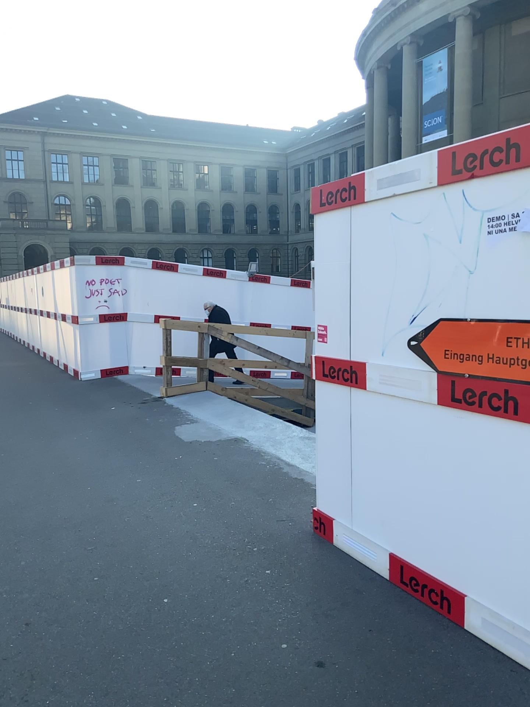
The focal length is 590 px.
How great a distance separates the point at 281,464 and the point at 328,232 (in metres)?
2.35

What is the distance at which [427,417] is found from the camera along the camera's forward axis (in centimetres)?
272

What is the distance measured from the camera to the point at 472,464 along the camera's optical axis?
2514 millimetres

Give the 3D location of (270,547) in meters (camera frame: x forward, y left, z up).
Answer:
(3.44, -0.04, -1.18)

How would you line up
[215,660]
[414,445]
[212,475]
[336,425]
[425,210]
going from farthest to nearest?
[212,475] → [336,425] → [414,445] → [425,210] → [215,660]

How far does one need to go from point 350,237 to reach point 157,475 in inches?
104

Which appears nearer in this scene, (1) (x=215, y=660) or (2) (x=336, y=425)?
(1) (x=215, y=660)

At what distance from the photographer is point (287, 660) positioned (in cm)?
241

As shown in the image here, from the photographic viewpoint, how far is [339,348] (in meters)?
3.29

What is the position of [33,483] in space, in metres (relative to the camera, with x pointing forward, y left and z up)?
(4.61, 1.82, -1.08)

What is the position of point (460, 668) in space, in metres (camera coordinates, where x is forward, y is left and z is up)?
(2.28, -0.77, -1.25)

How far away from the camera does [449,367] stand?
2.52 meters

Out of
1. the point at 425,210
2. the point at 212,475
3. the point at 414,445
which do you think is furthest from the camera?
the point at 212,475

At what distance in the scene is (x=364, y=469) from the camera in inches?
125

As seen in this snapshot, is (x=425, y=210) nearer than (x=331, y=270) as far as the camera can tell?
Yes

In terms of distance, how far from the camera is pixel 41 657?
98.7 inches

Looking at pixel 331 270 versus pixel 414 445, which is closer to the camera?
pixel 414 445

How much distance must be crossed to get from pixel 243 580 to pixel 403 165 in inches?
87.8

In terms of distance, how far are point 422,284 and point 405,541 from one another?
127 centimetres

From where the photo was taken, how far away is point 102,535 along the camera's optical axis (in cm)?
364

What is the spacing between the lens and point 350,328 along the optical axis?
3213 mm

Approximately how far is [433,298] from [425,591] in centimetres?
138

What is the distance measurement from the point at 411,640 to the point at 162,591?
1242mm
